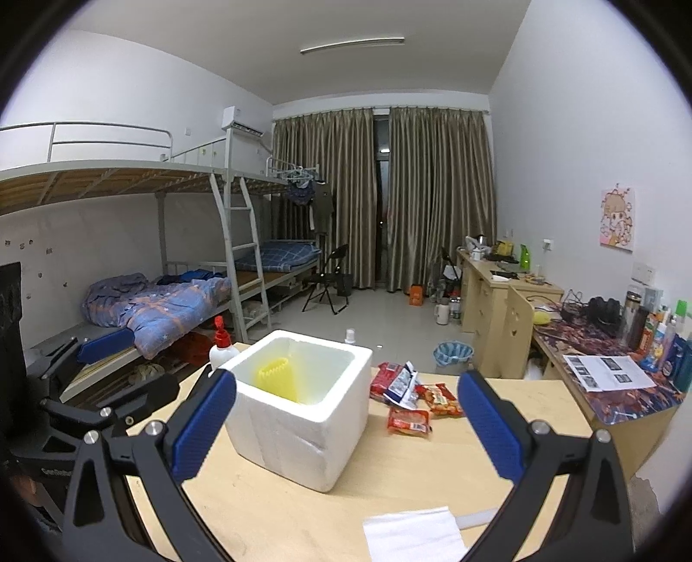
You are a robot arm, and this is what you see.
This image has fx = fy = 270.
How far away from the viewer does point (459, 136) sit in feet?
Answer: Approximately 9.6 ft
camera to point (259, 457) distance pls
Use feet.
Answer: Approximately 1.1 ft
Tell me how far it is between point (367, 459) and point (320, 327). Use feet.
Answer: Approximately 7.5 ft
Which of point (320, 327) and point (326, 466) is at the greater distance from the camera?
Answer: Point (320, 327)
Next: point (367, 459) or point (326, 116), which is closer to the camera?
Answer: Point (367, 459)
